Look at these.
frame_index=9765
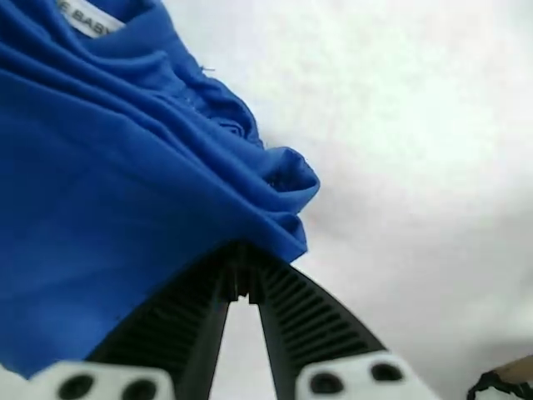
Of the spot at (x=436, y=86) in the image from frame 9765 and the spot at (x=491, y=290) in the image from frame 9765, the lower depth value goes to the spot at (x=436, y=86) in the image from frame 9765.
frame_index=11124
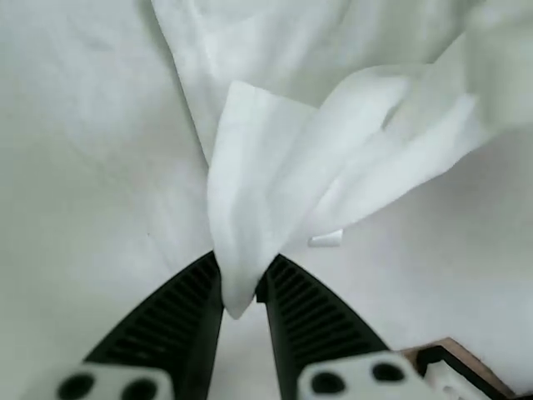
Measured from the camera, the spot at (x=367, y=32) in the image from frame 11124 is 17.8 cm away.
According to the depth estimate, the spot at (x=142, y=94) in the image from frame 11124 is 19.6 cm from the camera.
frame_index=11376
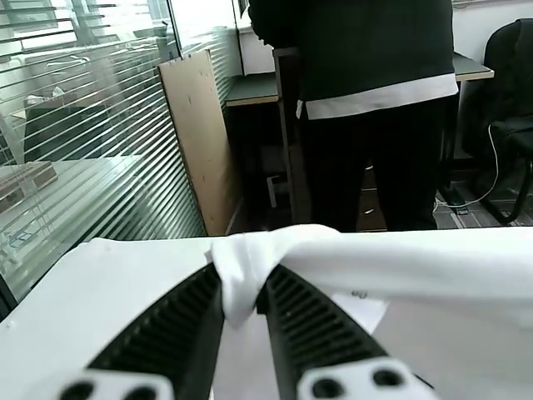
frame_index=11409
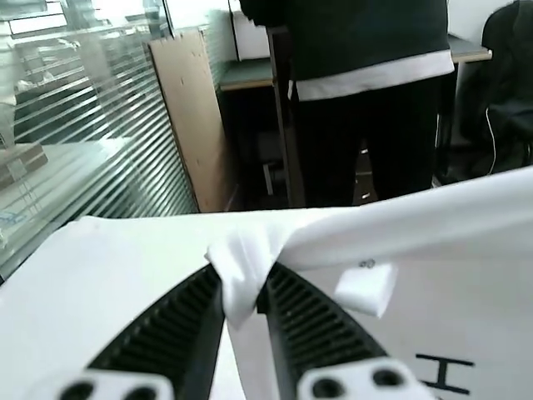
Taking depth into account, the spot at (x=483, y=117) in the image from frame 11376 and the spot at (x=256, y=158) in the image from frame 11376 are 125.2 cm apart.
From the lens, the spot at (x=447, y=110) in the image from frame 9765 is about 14.9 cm away.
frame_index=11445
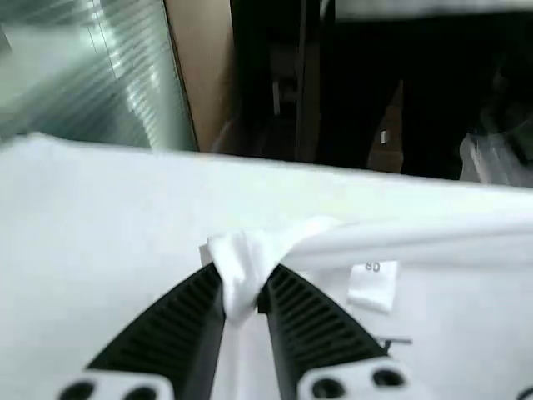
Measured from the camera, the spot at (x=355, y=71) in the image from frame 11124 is 18.3 cm away.
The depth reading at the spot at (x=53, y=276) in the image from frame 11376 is 69.0 cm.
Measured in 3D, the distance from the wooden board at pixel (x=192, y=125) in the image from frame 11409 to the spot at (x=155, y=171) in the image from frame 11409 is 39.8 cm.
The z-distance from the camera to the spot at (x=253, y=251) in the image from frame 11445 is 13.2 cm.
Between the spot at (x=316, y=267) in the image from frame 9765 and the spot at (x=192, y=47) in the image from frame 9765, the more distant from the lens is the spot at (x=316, y=267) in the image from frame 9765.
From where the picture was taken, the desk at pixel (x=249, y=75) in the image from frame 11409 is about 208.5 cm away.
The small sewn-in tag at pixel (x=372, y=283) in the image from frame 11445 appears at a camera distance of 35.6 cm.
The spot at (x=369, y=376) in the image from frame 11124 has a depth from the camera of 7.2 cm.
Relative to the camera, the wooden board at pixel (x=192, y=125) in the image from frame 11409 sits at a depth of 158.6 cm.
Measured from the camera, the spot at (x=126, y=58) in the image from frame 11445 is 94.1 cm away.
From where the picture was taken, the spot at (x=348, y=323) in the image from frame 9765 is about 9.2 cm away.
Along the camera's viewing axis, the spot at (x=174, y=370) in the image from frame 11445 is 8.0 cm out.
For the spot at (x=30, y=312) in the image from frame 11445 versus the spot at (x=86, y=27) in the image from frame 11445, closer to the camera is the spot at (x=30, y=312) in the image from frame 11445.
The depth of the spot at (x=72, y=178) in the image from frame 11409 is 85.9 cm.
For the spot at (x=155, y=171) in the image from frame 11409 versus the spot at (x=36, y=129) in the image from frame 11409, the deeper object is the spot at (x=155, y=171) in the image from frame 11409.
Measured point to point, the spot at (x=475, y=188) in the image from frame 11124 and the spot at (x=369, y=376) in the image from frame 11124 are 15.5 cm apart.
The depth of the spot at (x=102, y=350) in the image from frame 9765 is 8.3 cm.
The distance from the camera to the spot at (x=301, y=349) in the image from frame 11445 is 8.6 cm.
